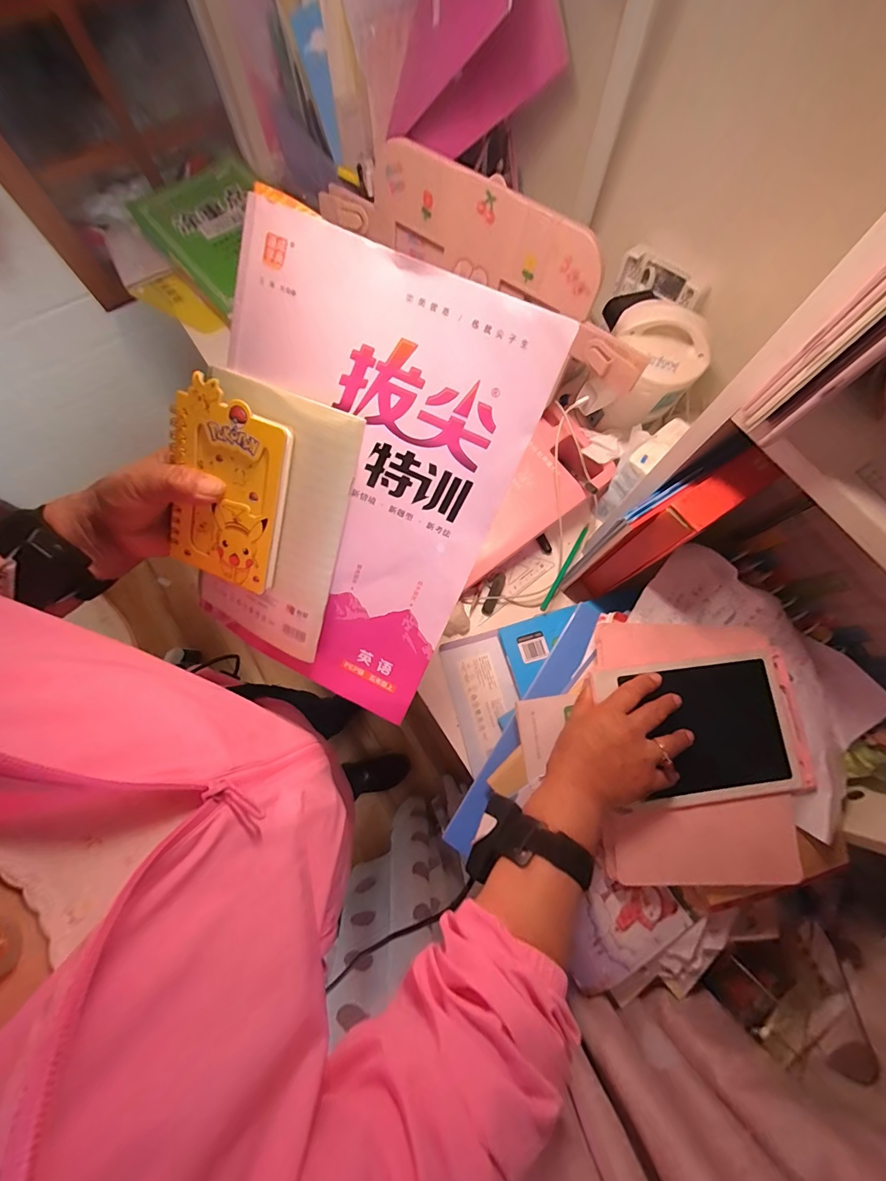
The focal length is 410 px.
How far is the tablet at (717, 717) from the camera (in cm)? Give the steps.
Edge pixels: (595, 700), (778, 673)
Actual span ≈ 19.1 cm
Span in the image = √((778 - 595)² + (700 - 673)²) = 185 px
Distance from the camera = focal length · actual span / span in the image = 410 · 19.1 / 185 = 42.3 cm
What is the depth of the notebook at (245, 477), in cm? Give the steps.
Edge pixels: (216, 378), (189, 566)
Actual span ≈ 13.3 cm
Span in the image = √((216 - 189)² + (566 - 378)²) = 190 px
Distance from the camera = focal length · actual span / span in the image = 410 · 13.3 / 190 = 28.7 cm
